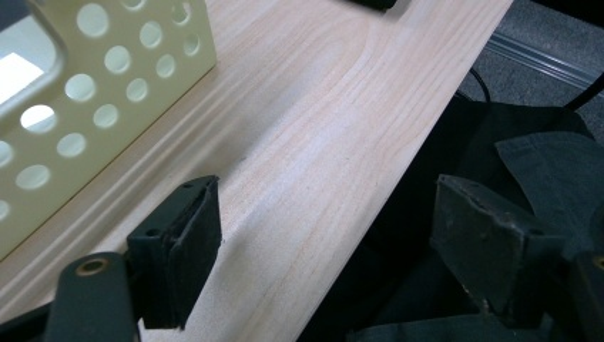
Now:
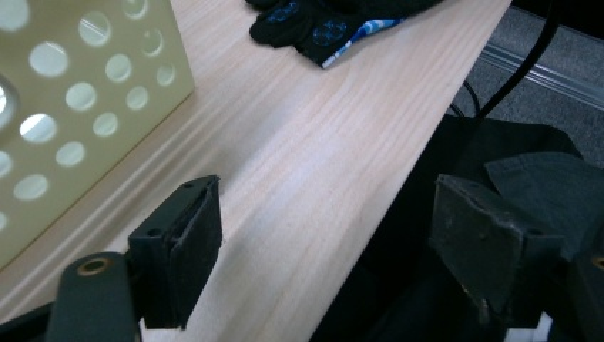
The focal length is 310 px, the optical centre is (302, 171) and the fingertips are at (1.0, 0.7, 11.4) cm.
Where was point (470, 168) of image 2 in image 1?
[481, 148]
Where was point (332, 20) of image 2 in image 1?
out of view
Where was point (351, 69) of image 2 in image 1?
[366, 45]
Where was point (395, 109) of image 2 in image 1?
[409, 82]
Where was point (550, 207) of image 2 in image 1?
[560, 184]
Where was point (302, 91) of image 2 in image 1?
[320, 66]
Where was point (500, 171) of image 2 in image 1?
[510, 150]
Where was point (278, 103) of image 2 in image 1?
[297, 76]
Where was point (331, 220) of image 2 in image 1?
[340, 196]
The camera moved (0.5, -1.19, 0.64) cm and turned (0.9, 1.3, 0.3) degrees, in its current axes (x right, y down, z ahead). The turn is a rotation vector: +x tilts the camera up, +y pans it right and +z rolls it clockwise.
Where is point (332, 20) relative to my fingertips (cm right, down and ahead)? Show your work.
Same point in image 1: out of view, so can't triangulate
Depth ≈ 15.8 cm
Right of the camera = (x − centre x) × depth ÷ focal length = (332 − 302) × 15.8 ÷ 310 = 1.5 cm
Down from the camera = (y − centre y) × depth ÷ focal length = (20 − 171) × 15.8 ÷ 310 = -7.7 cm
From the fingertips = (right, down, depth) − fingertips = (1.5, -7.7, 15.8) − (1.0, 0.7, 11.4) = (0.5, -8.4, 4.4) cm
Between the fingers? no
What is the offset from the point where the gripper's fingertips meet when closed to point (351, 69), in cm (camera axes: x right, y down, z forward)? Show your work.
Same point in image 1: (366, 45)
Lens distortion: small
Corrected for the turn = (366, 45) rotated by (-0.9, -1.3, -0.3) degrees = (358, 51)
Disparity in y = 51 − 69 = -18 px
Pixels from centre = 51 − 171 = -120 px
Depth = (focal length × move down − pixels from centre × move ahead) ÷ disparity = (310 × (-1.19) − (-120) × 0.64) ÷ (-18) = (-368.9 − (-76.8)) ÷ (-18) = -292.1 ÷ (-18) = 16.2 cm
Right of the camera = (x − centre x) × depth ÷ focal length = (351 − 302) × 16.2 ÷ 310 = 2.6 cm
Down from the camera = (y − centre y) × depth ÷ focal length = (69 − 171) × 16.2 ÷ 310 = -5.3 cm
From the fingertips = (right, down, depth) − fingertips = (2.6, -5.3, 16.2) − (1.0, 0.7, 11.4) = (1.6, -6.0, 4.8) cm
Between the fingers? no
